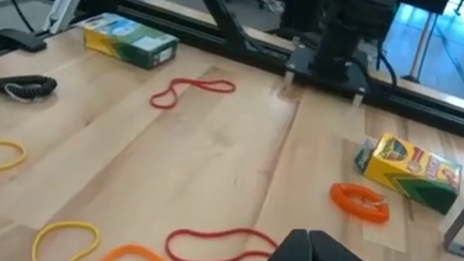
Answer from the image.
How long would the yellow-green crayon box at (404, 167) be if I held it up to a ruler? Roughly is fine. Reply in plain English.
Roughly 4 inches.
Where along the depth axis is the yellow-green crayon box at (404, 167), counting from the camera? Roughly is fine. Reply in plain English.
Estimated at 17 inches.
